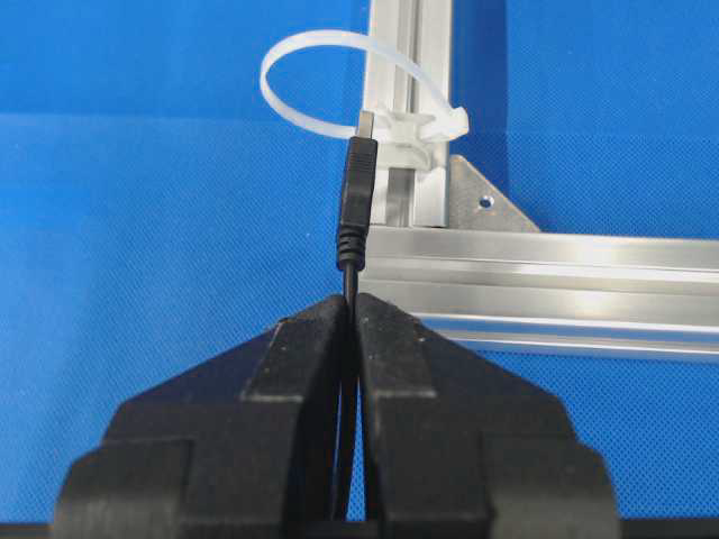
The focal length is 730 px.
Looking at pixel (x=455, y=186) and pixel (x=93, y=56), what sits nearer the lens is pixel (x=455, y=186).
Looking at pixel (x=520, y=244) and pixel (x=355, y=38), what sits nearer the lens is pixel (x=355, y=38).
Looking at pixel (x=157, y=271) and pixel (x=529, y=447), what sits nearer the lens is pixel (x=529, y=447).
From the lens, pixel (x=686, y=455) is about 21.4cm away.
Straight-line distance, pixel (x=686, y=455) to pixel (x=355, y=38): 15.2cm.
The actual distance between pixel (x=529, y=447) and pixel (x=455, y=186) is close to 16.9cm.
